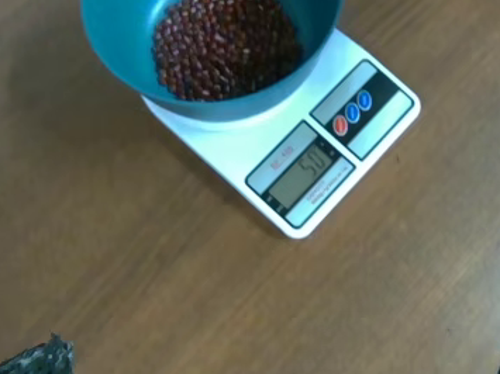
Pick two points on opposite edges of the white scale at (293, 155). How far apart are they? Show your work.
Actual span: about 15.5 cm
Edge pixels: (220, 175), (347, 36)
Apparent span = sqrt((347 - 220)^2 + (175 - 36)^2) = 188 px
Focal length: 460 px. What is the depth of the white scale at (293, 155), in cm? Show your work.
Distance from the camera = focal length * actual span / apparent span = 460 * 15.5 / 188 = 37.9 cm
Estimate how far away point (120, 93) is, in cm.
38.8
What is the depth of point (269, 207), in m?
0.342
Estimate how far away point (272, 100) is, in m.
0.301
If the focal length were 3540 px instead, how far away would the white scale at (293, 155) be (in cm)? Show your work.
Distance from the camera = focal length * actual span / apparent span = 3540 * 15.5 / 188 = 291.9 cm
